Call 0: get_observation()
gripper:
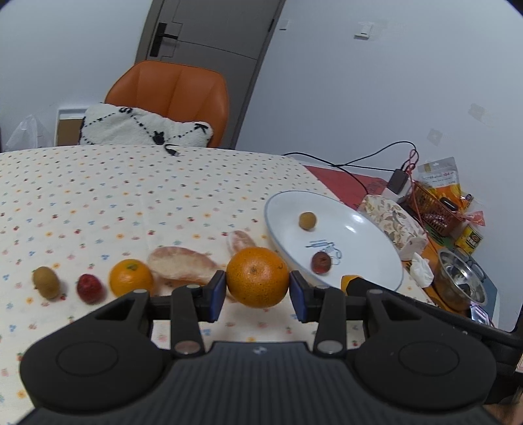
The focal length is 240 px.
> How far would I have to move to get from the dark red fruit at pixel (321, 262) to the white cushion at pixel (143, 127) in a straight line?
Roughly 69.8 cm in a straight line.
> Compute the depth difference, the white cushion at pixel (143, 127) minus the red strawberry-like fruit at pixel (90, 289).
52.9 cm behind.
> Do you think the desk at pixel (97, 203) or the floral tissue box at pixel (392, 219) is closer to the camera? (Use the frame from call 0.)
Going with the desk.
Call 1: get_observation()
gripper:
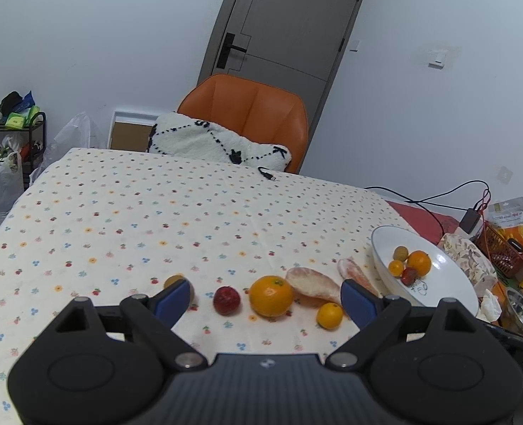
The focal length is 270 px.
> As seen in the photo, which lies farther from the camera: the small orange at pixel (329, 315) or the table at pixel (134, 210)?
The table, it's more distant.
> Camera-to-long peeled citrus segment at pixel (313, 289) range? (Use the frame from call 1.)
The long peeled citrus segment at pixel (313, 289) sits about 23.5 cm away.
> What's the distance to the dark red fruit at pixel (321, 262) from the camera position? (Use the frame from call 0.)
26.6 cm from the camera.
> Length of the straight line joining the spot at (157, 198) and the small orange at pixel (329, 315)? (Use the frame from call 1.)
Estimated: 25.7 cm.
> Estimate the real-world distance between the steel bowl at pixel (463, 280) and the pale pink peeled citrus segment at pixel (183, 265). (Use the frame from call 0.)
Just about 49.9 cm.
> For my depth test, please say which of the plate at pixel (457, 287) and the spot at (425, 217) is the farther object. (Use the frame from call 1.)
The spot at (425, 217) is the more distant one.
